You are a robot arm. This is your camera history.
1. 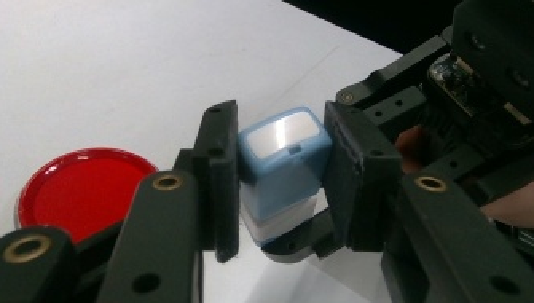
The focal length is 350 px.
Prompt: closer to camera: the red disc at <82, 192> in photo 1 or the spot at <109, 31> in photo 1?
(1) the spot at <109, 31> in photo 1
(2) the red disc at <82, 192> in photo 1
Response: 2

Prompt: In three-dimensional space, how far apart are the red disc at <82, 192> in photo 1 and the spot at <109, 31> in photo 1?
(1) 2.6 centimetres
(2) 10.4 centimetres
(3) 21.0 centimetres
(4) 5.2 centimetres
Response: 3

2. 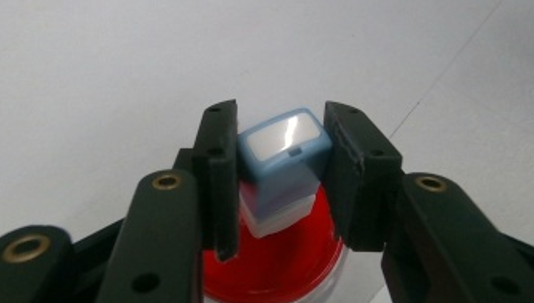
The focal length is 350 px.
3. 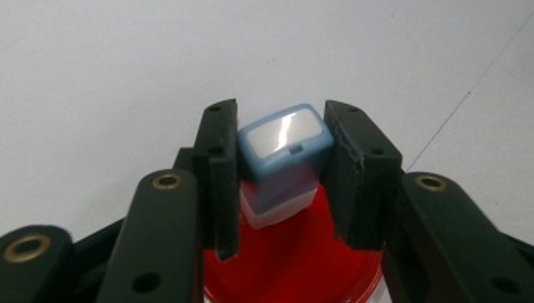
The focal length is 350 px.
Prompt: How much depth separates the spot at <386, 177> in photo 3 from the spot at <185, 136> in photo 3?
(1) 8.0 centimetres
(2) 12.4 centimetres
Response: 1

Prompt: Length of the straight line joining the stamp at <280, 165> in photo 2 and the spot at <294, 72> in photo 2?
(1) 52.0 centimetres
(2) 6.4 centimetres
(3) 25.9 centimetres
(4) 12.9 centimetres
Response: 4

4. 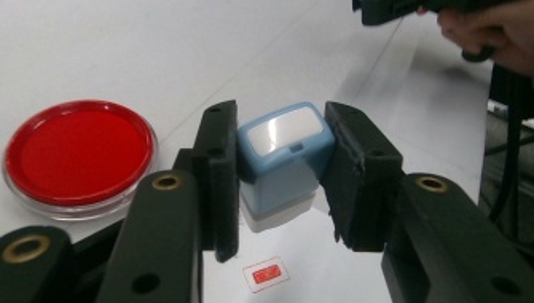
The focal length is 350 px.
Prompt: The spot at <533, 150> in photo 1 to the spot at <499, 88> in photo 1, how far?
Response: 2.7 centimetres.

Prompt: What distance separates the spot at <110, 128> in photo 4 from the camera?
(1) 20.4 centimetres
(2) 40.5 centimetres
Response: 1

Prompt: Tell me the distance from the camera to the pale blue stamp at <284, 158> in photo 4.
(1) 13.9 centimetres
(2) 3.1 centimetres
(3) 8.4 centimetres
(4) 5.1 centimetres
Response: 3

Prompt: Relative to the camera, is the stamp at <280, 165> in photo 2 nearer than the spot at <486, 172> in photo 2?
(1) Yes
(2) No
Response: 1

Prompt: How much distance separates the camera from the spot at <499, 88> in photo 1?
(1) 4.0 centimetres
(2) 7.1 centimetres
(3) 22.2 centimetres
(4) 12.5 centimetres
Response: 4

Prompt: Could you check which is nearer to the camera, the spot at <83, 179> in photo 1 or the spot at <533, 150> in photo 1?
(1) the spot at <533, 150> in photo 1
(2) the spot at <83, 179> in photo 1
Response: 1

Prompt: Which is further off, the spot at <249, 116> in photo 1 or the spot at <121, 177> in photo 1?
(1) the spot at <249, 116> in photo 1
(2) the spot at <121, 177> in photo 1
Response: 1

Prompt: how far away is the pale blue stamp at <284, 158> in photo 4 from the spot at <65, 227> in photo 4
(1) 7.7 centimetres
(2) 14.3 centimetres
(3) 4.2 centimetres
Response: 2

